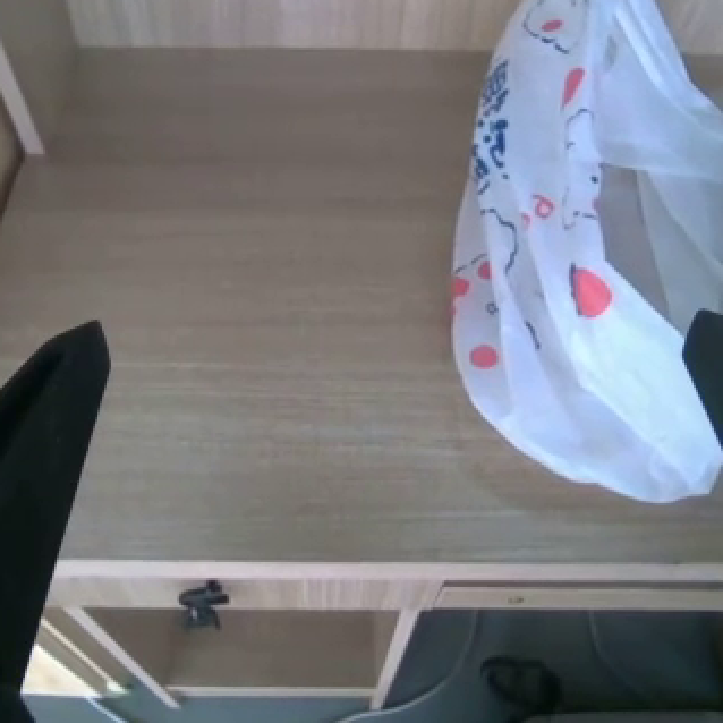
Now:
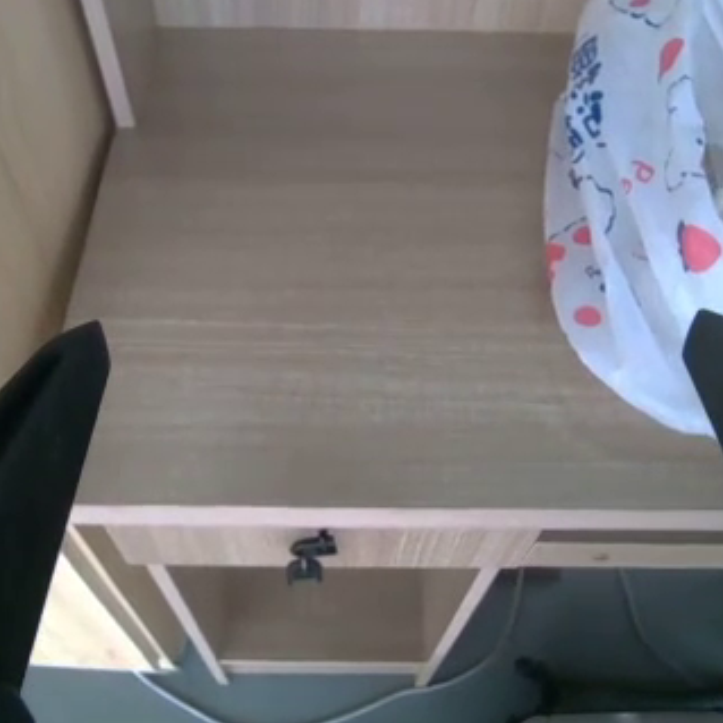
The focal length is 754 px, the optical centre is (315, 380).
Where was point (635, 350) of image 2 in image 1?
[528, 394]
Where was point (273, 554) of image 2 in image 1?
[172, 599]
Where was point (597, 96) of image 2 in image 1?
[502, 125]
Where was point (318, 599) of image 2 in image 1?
[265, 628]
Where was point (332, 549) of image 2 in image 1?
[222, 599]
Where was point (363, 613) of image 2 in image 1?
[314, 637]
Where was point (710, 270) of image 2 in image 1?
[601, 316]
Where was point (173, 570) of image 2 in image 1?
[90, 610]
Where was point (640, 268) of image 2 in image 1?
[539, 307]
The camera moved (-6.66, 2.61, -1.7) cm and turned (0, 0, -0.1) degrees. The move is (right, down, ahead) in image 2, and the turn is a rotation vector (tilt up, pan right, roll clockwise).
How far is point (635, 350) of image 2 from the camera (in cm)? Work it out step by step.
In image 1: (528, 394)
Lens distortion: small
Without the rotation = (528, 394) rotated by (0, 0, 0.1) degrees = (528, 394)
Shift in x = 528 - 635 = -107 px
Pixels from centre = 528 - 315 = 213 px
Depth = (focal length × move right - pixels from centre × move ahead) / shift = (754 × (-6.66) - 213 × (-1.7)) / (-107) = (-5021.64 - (-362.1)) / (-107) = -4659.54 / (-107) = 43.5 cm
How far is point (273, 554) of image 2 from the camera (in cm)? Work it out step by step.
In image 1: (172, 599)
Lens distortion: small
Without the rotation = (172, 599) rotated by (0, 0, 0.1) degrees = (172, 599)
Shift in x = 172 - 273 = -101 px
Pixels from centre = 172 - 315 = -143 px
Depth = (focal length × move right - pixels from centre × move ahead) / shift = (754 × (-6.66) - (-143) × (-1.7)) / (-101) = (-5021.64 - 243.1) / (-101) = -5264.74 / (-101) = 52.1 cm
